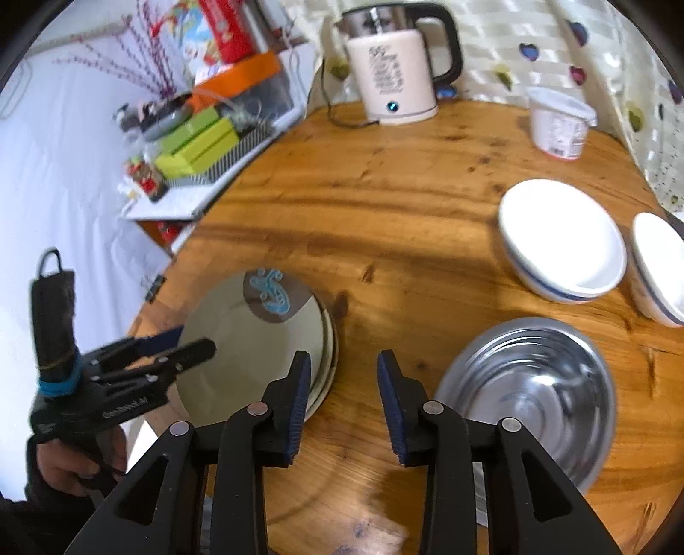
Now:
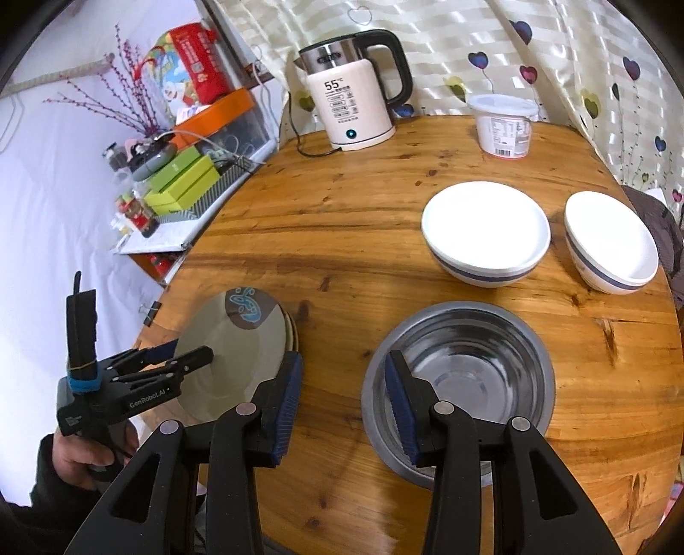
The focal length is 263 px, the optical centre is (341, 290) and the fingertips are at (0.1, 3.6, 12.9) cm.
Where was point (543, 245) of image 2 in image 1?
[618, 265]
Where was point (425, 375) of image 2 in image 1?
[487, 396]
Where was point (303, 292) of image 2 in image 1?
[342, 280]
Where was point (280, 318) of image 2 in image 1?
[316, 313]
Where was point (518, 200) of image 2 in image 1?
[593, 211]
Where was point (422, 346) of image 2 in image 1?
[490, 364]
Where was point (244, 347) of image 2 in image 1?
[267, 344]
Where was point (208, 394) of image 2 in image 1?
[218, 395]
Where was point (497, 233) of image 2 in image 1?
[568, 241]
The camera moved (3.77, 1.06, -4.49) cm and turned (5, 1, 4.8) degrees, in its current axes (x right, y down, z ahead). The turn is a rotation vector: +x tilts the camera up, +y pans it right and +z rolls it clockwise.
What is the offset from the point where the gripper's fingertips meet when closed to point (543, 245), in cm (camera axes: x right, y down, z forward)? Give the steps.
In image 1: (618, 265)
Lens distortion: too large to triangulate
Estimated depth ≈ 15.3 cm
Right of the camera ≈ 15.2 cm
Down from the camera ≈ -3.3 cm
Offset = (right, down, depth) - fingertips = (15.2, -3.3, 15.3) - (0.1, 3.6, 12.9) = (15.1, -6.9, 2.4) cm
Between the fingers? no
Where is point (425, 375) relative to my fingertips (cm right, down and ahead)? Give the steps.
In image 1: (487, 396)
Lens distortion: too large to triangulate
Estimated depth ≈ 18.7 cm
Right of the camera ≈ 6.4 cm
Down from the camera ≈ 6.6 cm
Offset = (right, down, depth) - fingertips = (6.4, 6.6, 18.7) - (0.1, 3.6, 12.9) = (6.3, 3.0, 5.8) cm
Between the fingers? no
